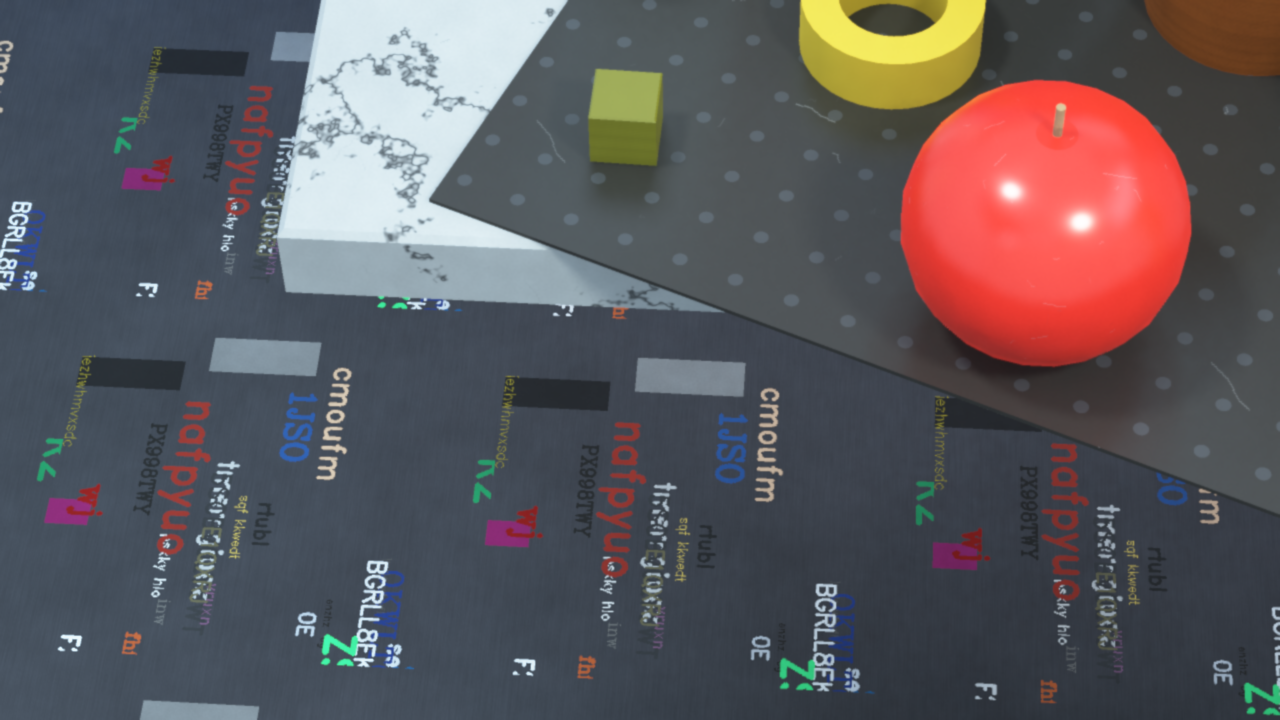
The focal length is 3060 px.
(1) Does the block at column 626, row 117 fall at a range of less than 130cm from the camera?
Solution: Yes.
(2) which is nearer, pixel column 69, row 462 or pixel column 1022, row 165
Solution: pixel column 1022, row 165
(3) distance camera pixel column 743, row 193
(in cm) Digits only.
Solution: 87.1
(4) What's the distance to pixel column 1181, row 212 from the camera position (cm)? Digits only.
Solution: 79.8
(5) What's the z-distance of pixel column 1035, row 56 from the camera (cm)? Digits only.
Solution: 90.2
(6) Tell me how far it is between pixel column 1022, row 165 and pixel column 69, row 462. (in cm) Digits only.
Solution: 96.1
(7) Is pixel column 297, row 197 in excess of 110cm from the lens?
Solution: No.
